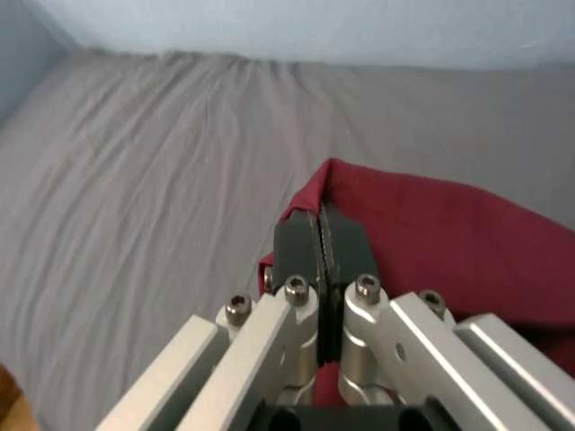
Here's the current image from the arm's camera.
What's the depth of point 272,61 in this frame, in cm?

Maybe 56.0 centimetres.

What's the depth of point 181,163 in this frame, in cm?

Maybe 48.5 centimetres.

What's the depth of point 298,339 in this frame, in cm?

Maybe 8.6 centimetres.

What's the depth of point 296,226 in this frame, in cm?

Maybe 11.8 centimetres.

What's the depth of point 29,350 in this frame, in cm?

Maybe 44.4 centimetres.

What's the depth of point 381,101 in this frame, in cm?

Maybe 40.9 centimetres.

